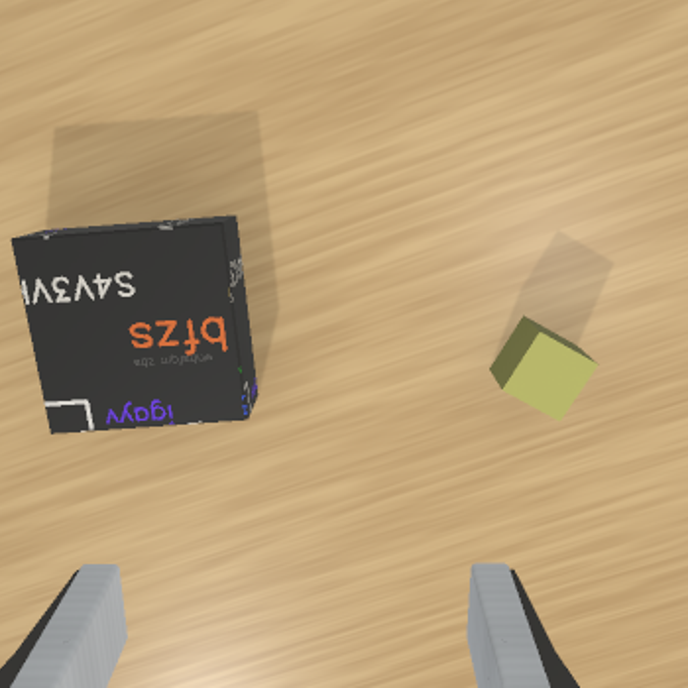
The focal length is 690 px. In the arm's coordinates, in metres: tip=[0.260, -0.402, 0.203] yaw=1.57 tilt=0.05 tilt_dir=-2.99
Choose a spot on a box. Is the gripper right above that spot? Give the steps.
Box: at (138, 323)
Where the gripper would land: (325, 383)
Gap right in the image ≈ -0.057 m
Gap up in the image ≈ 0.028 m
Image right, in the arm's axes = (cos(yaw), sin(yaw)) = (cos(1.57), sin(1.57)) = (0.001, 1.000)
Image up, in the arm's axes = (-sin(yaw), cos(yaw)) = (-1.000, 0.001)
Move = gap right × image right + gap up × image up = -0.057 × (0.001, 1.000) + 0.028 × (-1.000, 0.001) = (-0.028, -0.057) m
Target = tip + move = (0.260, -0.402) + (-0.028, -0.057) = (0.232, -0.459) m
Distance to move = √((-0.028)² + (-0.057)²) = 0.064 m
Lined up (within 0.02 m)? 0.064 ≥ 0.02, so no
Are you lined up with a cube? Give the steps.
Cube: at (541, 368)
Where the gripper would land: (325, 383)
Gap right in the image ≈ 0.070 m
Gap up in the image ≈ 0.013 m
Image right, in the arm's axes = (cos(yaw), sin(yaw)) = (cos(1.57), sin(1.57)) = (0.001, 1.000)
Image up, in the arm's axes = (-sin(yaw), cos(yaw)) = (-1.000, 0.001)
Move = gap right × image right + gap up × image up = 0.070 × (0.001, 1.000) + 0.013 × (-1.000, 0.001) = (-0.013, 0.070) m
Target = tip + move = (0.260, -0.402) + (-0.013, 0.070) = (0.247, -0.332) m
Distance to move = √((-0.013)² + 0.070²) = 0.071 m
Lined up (within 0.02 m)? 0.071 ≥ 0.02, so no
